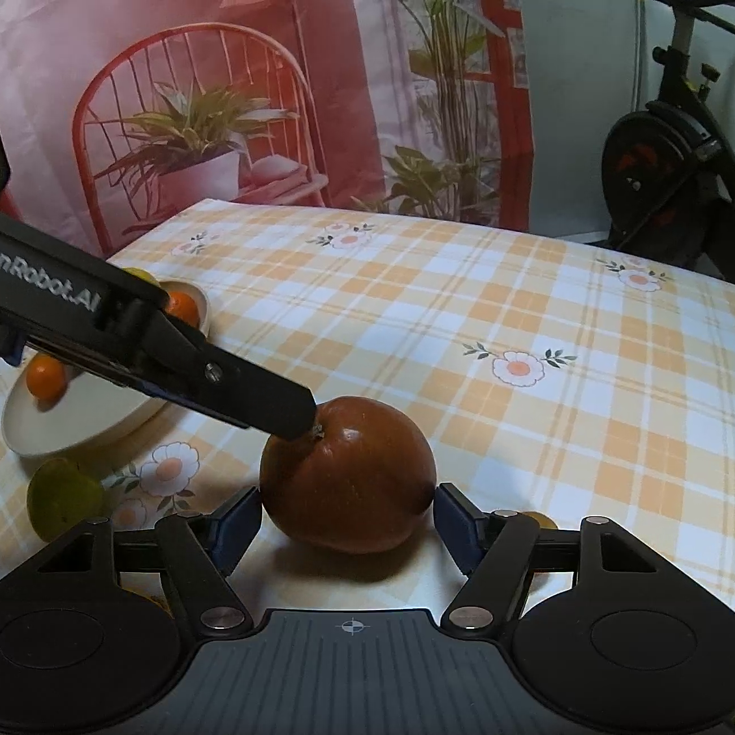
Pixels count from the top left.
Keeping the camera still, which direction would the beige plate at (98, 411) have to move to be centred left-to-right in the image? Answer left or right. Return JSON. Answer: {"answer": "right"}
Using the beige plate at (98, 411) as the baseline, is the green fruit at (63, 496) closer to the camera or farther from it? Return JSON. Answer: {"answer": "closer"}
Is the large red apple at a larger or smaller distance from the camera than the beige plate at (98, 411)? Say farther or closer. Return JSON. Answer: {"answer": "closer"}
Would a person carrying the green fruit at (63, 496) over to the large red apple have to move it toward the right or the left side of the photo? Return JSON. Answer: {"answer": "right"}
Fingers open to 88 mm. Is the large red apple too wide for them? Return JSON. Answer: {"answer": false}
